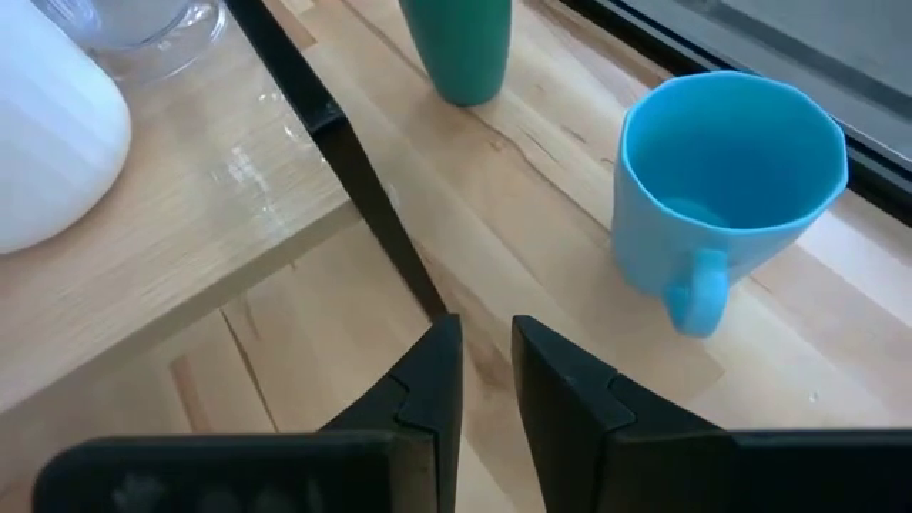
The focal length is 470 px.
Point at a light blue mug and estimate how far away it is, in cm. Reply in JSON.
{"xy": [733, 168], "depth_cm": 24.3}
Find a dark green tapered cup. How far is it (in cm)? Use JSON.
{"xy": [460, 27], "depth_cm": 28.7}
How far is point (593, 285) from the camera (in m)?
0.277
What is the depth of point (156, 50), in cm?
19.1
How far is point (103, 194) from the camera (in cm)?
16.4
